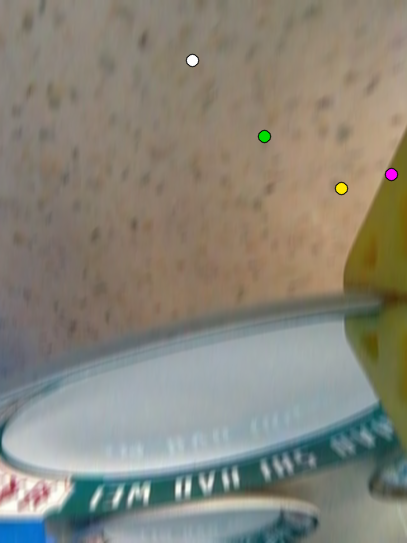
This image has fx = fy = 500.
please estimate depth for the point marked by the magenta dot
about 0.073 m
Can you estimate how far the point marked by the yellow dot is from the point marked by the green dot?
about 0.028 m
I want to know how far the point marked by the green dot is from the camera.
about 0.112 m
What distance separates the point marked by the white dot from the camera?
about 0.097 m
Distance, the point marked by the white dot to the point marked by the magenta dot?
about 0.046 m
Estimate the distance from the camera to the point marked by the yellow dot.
about 0.128 m
